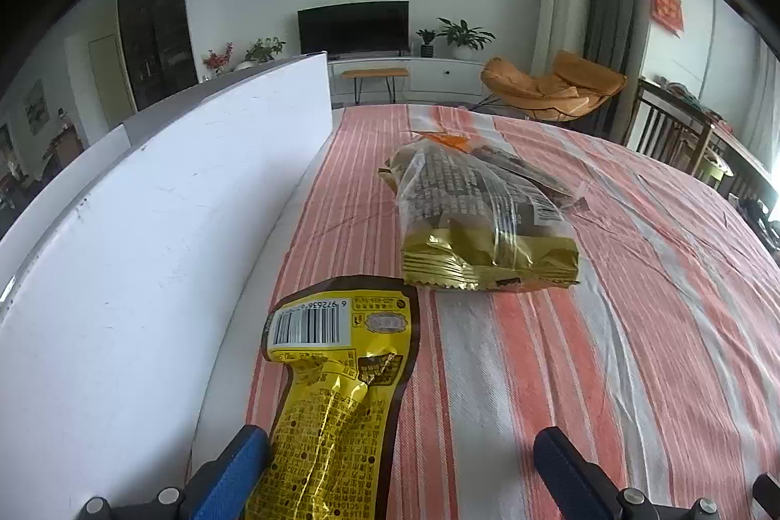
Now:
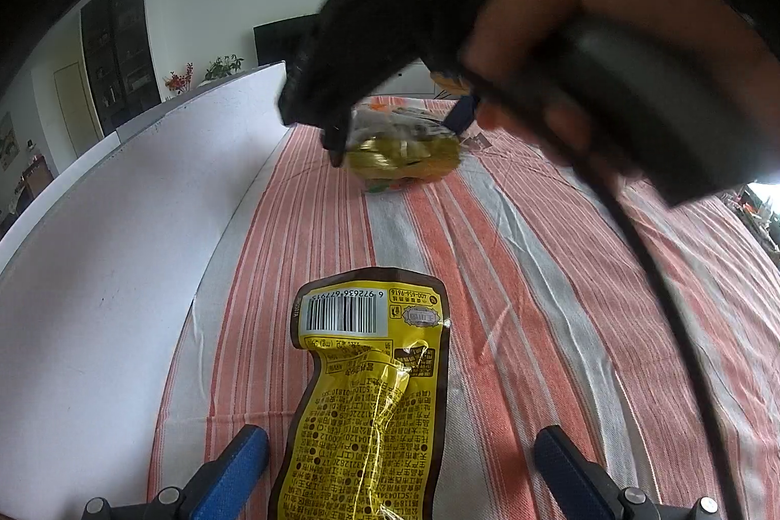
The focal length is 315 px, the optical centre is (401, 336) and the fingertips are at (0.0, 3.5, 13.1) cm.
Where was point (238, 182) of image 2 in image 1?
[270, 200]
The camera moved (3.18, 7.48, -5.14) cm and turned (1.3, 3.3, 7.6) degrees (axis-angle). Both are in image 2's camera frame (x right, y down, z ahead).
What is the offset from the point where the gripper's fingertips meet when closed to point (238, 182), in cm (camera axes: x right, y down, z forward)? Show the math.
Same point in image 1: (270, 200)
Lens distortion: too large to triangulate
Estimated depth ≈ 20.8 cm
Right of the camera ≈ -13.2 cm
Down from the camera ≈ -12.5 cm
From the fingertips = (right, down, depth) - fingertips = (-13.2, -12.5, 20.8) - (0.0, 3.5, 13.1) = (-13.2, -16.0, 7.7) cm
If I closed now, would that point be between the fingertips? no
